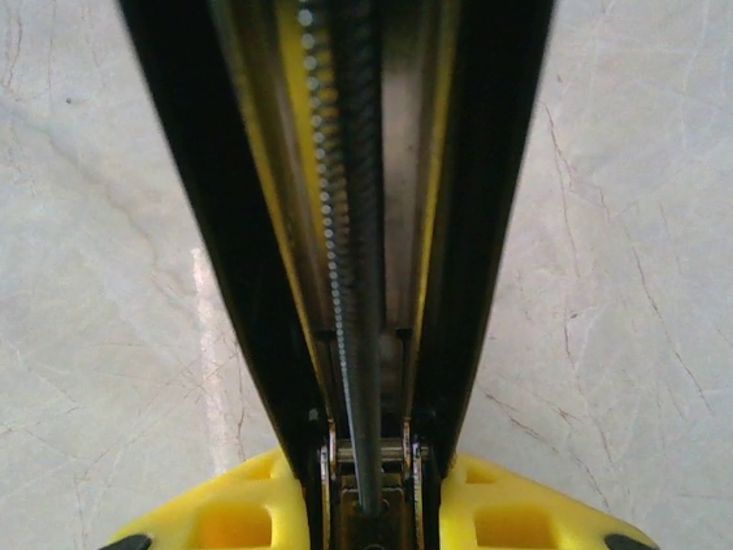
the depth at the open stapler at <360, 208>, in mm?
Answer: 46 mm
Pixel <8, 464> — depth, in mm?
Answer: 148 mm
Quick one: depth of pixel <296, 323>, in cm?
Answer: 6 cm
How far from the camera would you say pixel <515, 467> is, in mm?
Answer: 126 mm
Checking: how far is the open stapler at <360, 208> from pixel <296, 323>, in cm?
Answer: 2 cm
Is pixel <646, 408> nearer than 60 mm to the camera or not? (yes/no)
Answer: No
